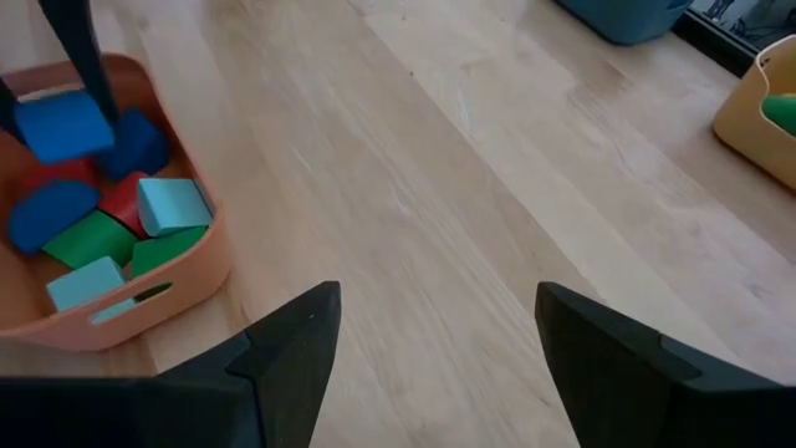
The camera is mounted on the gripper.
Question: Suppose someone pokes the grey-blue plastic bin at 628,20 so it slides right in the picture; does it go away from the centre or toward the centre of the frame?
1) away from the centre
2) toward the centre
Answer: 1)

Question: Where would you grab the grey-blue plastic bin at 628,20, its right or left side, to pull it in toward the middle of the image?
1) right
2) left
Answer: 2)

